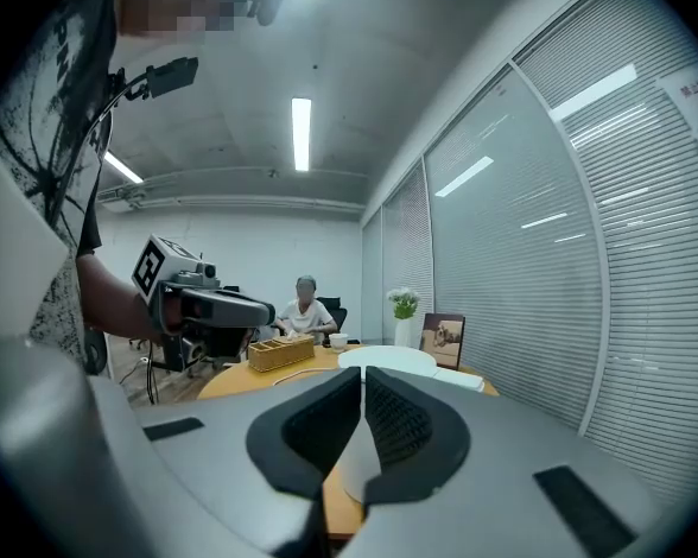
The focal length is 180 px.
At what distance from the camera does the spot at (483, 277) appear?

87.1cm

Is the spot at (524, 228) nearer than 29cm to the camera or not? Write 1 for yes and 0 for no.

0

Need depth of the spot at (407, 277) from the camera.

177.3cm

How far is the spot at (407, 277) to the spot at (501, 344)?

113.0cm

what is distance of the spot at (501, 344) to the camera

72.2cm

Along the viewing direction, how far away is the spot at (457, 205)?

107.5cm

